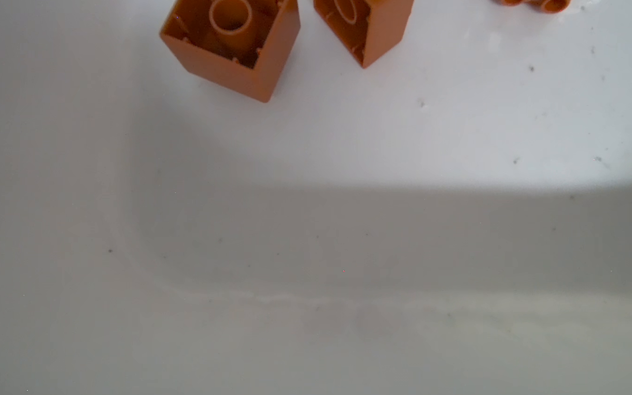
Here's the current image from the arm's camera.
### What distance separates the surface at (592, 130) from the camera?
The depth is 111 mm.

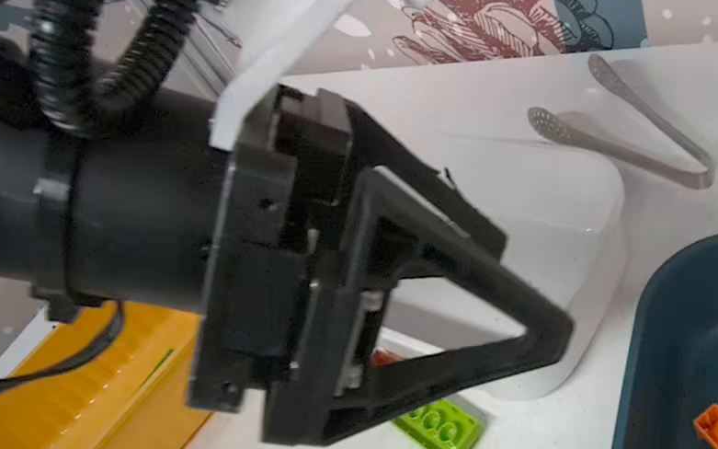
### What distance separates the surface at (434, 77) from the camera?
The depth is 700 mm.

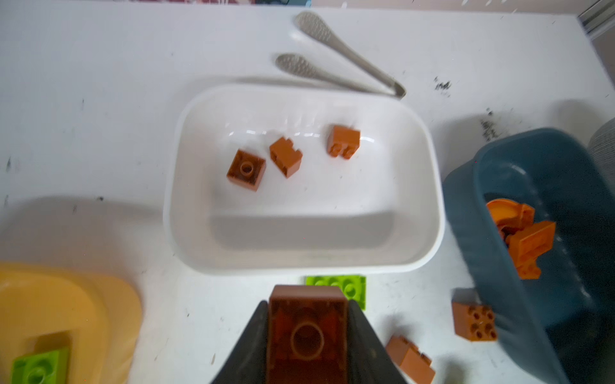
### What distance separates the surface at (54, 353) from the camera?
The depth is 175 mm.

